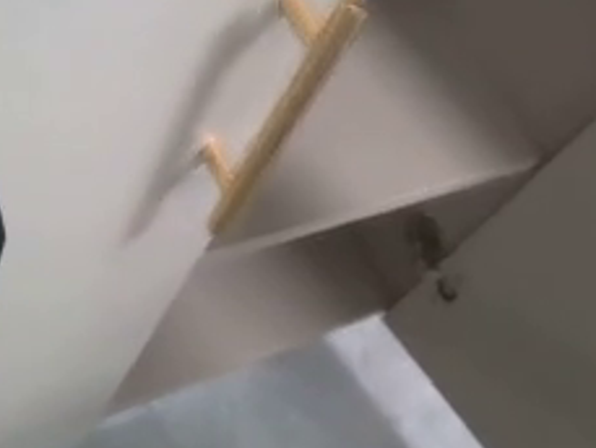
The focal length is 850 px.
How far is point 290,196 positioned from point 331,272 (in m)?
0.360

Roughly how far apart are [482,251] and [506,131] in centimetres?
13.7

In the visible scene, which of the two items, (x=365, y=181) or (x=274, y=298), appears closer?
(x=365, y=181)

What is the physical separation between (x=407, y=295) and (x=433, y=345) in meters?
0.061

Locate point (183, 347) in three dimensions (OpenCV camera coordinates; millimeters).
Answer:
(-116, 125, 854)

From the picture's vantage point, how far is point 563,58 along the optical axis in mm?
743

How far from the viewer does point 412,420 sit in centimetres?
102.8

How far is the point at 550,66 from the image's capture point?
0.754 meters

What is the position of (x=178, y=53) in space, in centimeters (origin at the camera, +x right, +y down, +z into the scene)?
(-4.7, -6.6, 33.0)

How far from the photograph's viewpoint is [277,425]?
943 mm

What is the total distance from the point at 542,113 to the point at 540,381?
0.892 feet

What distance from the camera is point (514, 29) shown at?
775 millimetres

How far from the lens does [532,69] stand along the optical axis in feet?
2.529

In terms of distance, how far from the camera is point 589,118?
73.5cm

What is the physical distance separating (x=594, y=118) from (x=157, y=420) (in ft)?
1.695

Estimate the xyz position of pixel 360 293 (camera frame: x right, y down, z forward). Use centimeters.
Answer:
(7.0, 7.9, 98.0)

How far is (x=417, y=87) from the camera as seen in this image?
740mm

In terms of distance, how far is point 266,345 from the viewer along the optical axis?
900mm

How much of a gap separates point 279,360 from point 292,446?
0.326 feet
